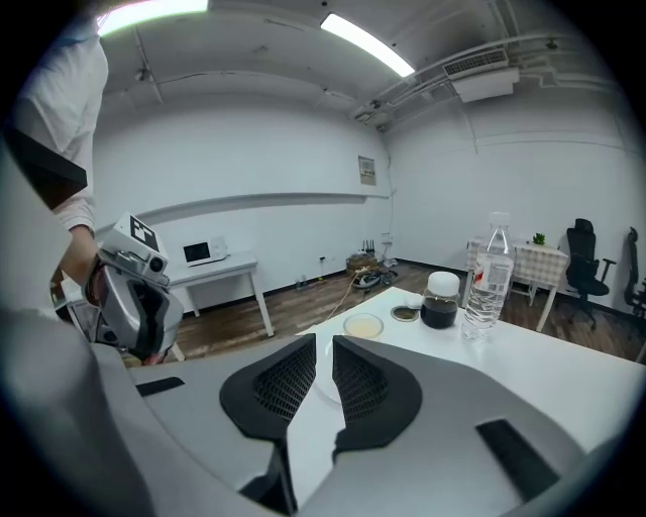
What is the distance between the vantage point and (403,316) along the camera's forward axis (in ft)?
1.042

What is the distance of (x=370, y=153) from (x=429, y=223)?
1740 millimetres

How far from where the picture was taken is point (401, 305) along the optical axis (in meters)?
0.361

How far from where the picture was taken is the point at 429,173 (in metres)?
2.185

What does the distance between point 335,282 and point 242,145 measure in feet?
7.941

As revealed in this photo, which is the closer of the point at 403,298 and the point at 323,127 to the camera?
the point at 403,298

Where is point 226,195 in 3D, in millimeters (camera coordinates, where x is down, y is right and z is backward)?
(-832, -1211, -1629)

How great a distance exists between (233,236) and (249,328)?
117.6 cm

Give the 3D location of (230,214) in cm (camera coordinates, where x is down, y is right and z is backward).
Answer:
(-61.9, -121.2, -176.4)

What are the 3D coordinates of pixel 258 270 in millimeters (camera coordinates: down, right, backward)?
(114, -927, -2083)

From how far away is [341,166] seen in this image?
231.2 cm

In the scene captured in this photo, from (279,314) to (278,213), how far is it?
1.363m

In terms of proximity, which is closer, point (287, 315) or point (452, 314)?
point (452, 314)

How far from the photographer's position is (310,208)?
2281 mm

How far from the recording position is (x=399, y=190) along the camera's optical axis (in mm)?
2813

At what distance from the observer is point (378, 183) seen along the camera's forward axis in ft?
9.057

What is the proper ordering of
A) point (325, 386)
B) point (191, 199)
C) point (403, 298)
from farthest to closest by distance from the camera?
point (191, 199) → point (403, 298) → point (325, 386)

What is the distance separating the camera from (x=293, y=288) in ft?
7.867

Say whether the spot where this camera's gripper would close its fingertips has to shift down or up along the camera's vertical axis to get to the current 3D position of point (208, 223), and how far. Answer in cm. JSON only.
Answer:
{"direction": "up", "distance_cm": 54.3}

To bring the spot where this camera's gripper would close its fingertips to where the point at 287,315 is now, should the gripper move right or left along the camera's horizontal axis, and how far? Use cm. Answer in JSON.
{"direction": "left", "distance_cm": 42.4}

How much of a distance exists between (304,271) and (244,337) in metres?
1.348

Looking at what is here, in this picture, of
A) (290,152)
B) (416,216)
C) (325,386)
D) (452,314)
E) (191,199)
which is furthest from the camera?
(416,216)

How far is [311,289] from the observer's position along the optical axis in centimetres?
234.3

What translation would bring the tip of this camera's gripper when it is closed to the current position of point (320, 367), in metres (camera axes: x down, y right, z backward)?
(0.115, 0.001, -0.111)

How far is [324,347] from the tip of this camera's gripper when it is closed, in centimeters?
18.9

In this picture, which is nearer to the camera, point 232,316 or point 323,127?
point 232,316

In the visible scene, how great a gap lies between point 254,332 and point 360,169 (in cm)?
300.4
